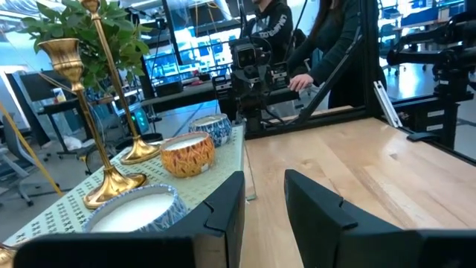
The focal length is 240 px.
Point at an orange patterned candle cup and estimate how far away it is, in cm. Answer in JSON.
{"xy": [187, 155], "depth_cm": 25.3}
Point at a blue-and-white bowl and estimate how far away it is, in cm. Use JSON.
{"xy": [213, 123], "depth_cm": 32.5}
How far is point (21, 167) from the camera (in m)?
2.72
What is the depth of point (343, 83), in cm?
81.8
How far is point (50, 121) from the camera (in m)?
4.02
